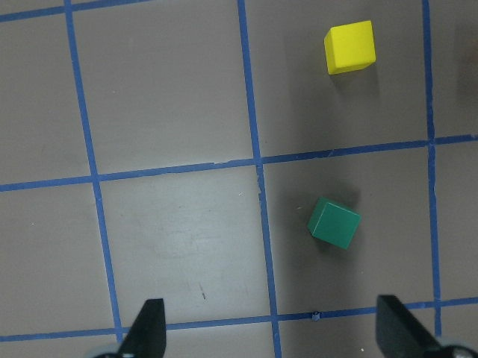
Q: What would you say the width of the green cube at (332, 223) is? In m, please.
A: My estimate is 0.060 m.
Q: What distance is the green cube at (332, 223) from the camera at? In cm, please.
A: The depth is 44.9 cm.
